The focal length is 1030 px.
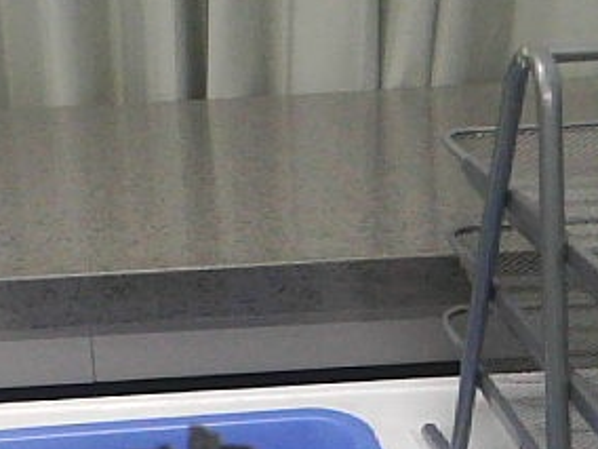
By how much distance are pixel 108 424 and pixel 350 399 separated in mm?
184

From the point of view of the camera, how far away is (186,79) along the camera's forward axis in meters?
1.250

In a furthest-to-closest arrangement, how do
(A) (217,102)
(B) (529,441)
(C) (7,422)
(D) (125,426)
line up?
(A) (217,102) > (C) (7,422) > (D) (125,426) > (B) (529,441)

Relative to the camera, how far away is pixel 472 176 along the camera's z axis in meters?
0.595

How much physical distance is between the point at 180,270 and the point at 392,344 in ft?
0.547

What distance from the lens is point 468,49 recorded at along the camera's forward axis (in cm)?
129.3

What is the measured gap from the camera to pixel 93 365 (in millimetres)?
734

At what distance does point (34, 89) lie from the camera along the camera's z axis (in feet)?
4.061

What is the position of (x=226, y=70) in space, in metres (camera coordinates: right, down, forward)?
(-0.088, -0.185, 1.254)

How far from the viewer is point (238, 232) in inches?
30.90

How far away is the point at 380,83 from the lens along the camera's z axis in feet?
4.251

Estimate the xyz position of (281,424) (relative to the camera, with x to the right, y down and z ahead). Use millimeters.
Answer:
(-11, 124, 637)

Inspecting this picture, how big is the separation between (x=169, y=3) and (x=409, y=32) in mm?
287

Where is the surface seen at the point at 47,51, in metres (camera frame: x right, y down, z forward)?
(-0.297, -0.204, 1.207)

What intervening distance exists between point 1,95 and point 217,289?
0.639 metres

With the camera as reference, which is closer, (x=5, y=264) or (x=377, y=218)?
(x=5, y=264)

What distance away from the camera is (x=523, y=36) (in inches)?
52.40

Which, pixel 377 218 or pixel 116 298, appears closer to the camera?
pixel 116 298

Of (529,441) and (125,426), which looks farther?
(125,426)

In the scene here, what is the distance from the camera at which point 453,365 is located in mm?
771

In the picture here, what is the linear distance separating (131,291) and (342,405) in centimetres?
16.7

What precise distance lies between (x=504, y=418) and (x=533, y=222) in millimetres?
119

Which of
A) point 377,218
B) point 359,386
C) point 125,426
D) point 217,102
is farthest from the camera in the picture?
point 217,102
